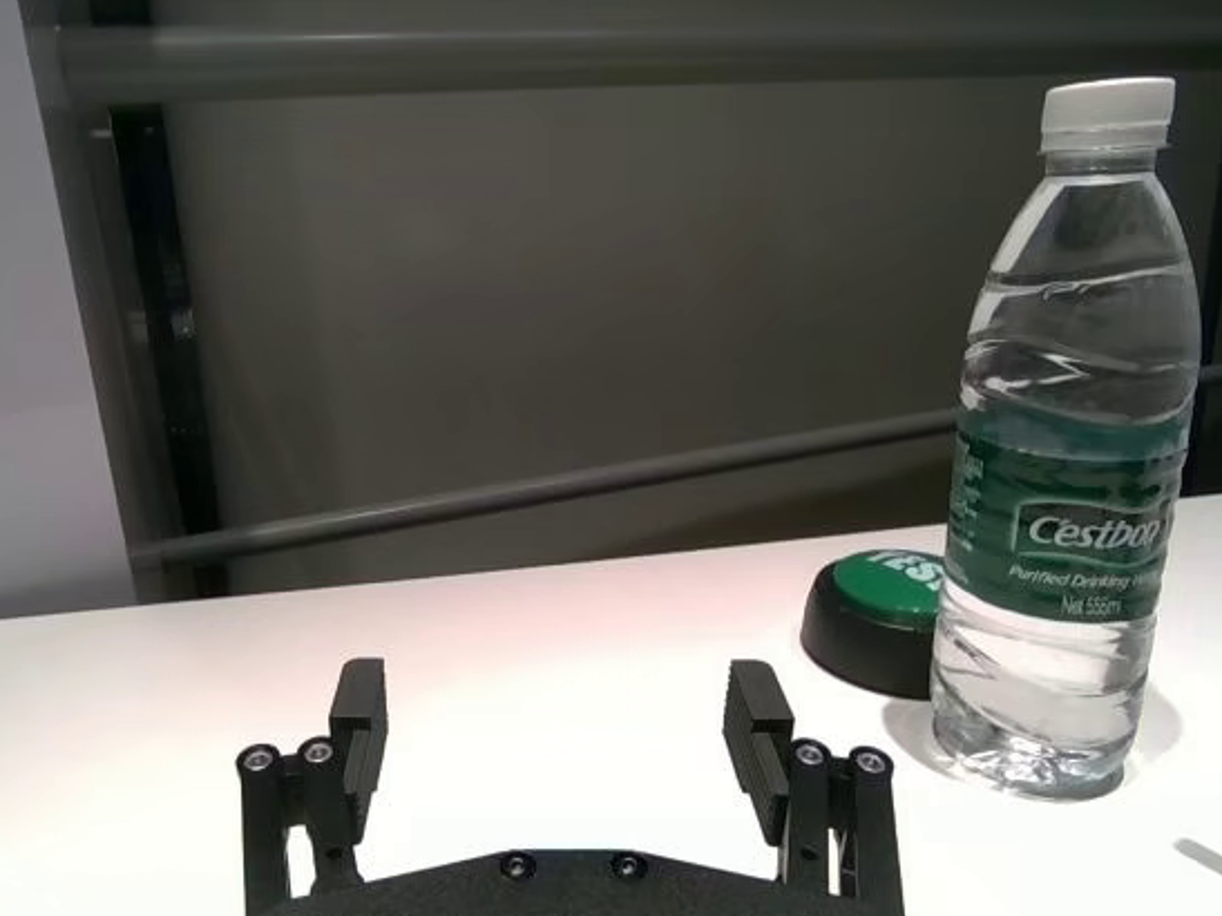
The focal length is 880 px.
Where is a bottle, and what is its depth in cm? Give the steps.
Position in the image: (1082, 354)
Edge pixels: (1016, 790), (1123, 81)
Apparent size = sqrt((1123 - 1016)^2 + (790 - 81)^2) = 717 px
True size ≈ 21.6 cm
Distance = focal length * true size / apparent size = 880 * 21.6 / 717 = 26.5 cm
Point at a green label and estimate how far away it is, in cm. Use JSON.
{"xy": [1057, 539], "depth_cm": 25.6}
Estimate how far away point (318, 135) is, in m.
0.798
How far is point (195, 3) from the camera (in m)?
0.737
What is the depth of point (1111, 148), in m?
0.239
